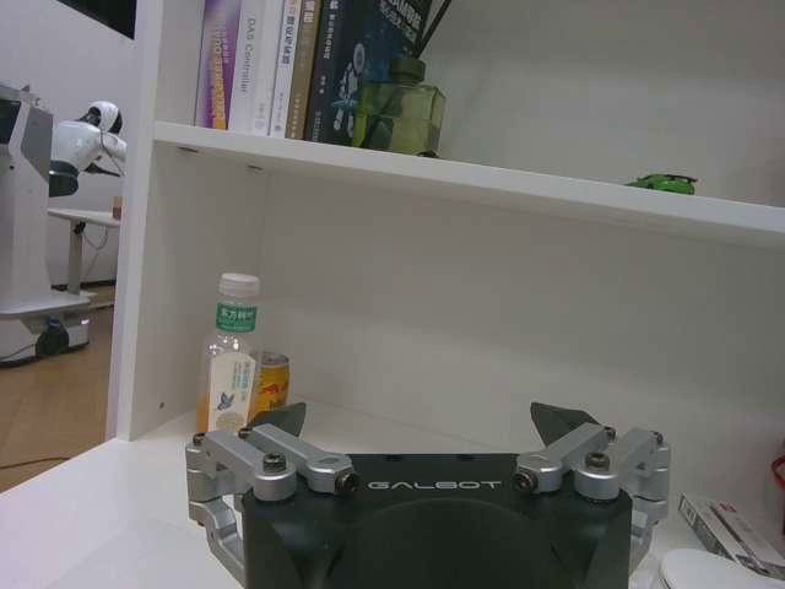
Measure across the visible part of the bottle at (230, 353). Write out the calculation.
Actual size ≈ 5.7 cm
Endpoints: (202, 351), (258, 356)
Apparent size = √((258 − 202)² + (356 − 351)²) = 56 px
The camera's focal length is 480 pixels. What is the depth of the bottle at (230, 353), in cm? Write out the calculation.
Depth = focal length × actual size ÷ apparent size = 480 × 5.7 ÷ 56 = 48.9 cm
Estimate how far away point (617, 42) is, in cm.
57.6
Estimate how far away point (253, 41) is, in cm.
50.1
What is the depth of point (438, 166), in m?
0.412
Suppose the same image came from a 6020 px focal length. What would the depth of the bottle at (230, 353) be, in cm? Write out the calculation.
Depth = focal length × actual size ÷ apparent size = 6020 × 5.7 ÷ 56 = 612.8 cm
